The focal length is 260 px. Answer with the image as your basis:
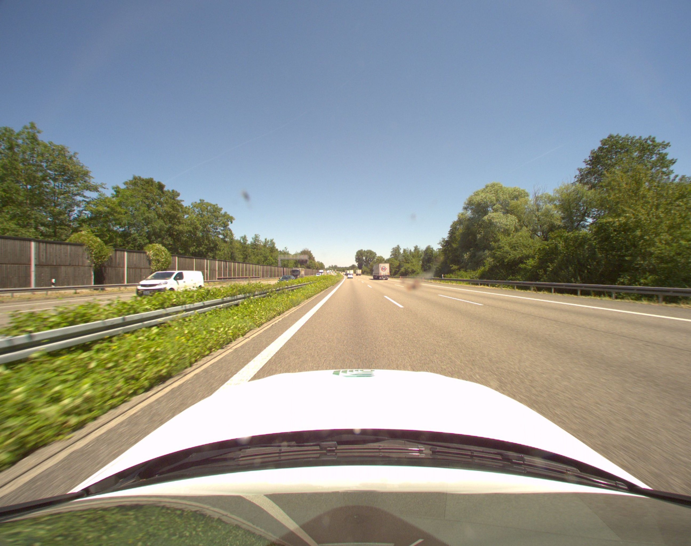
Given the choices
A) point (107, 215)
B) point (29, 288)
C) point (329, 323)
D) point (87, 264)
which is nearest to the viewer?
point (329, 323)

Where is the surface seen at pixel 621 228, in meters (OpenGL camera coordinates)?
(17.52, 2.73, -16.70)

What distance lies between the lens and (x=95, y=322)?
433 centimetres

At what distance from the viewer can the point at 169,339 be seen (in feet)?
15.6

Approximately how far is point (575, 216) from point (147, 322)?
65.0 m

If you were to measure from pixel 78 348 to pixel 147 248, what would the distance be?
33.5 metres

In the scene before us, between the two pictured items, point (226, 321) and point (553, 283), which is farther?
point (553, 283)

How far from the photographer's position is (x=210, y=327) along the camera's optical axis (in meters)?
6.23

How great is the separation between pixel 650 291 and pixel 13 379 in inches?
758

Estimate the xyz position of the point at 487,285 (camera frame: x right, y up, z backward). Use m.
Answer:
(14.01, -1.40, -26.30)

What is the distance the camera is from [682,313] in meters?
8.51

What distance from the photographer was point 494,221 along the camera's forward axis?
152ft

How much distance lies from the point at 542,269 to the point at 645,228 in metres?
6.33

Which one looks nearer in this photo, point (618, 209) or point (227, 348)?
point (227, 348)

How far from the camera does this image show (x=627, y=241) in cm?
1697

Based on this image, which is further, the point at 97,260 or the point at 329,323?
the point at 97,260

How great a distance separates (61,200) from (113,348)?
104 ft

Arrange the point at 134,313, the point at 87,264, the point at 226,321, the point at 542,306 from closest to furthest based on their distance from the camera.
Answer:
the point at 134,313, the point at 226,321, the point at 542,306, the point at 87,264

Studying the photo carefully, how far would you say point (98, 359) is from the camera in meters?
3.64

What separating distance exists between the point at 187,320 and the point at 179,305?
0.44 m

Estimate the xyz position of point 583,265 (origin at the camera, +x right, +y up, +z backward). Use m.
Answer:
(16.31, 0.44, -18.09)

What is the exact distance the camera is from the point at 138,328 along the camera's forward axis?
508 centimetres

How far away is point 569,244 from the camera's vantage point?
64.4ft
